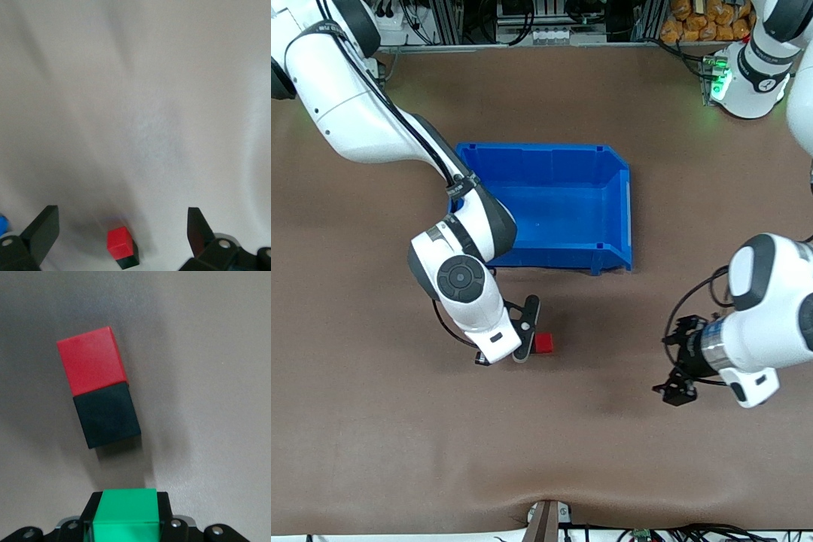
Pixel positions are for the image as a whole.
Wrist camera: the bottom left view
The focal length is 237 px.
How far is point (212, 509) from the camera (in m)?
0.188
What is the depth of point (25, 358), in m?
0.175
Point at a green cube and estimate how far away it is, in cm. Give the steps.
Position in the image: (125, 525)
Edges: (92, 526), (159, 526)
Apparent size = 159 - 92 = 67 px
Physical size ≈ 3.3 cm
Depth = focal length · physical size / apparent size = 237 · 3.3 / 67 = 11.7 cm
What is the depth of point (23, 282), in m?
0.171
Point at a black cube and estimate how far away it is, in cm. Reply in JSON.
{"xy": [107, 416], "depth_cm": 14.4}
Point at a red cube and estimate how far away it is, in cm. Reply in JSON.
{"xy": [92, 358], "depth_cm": 14.1}
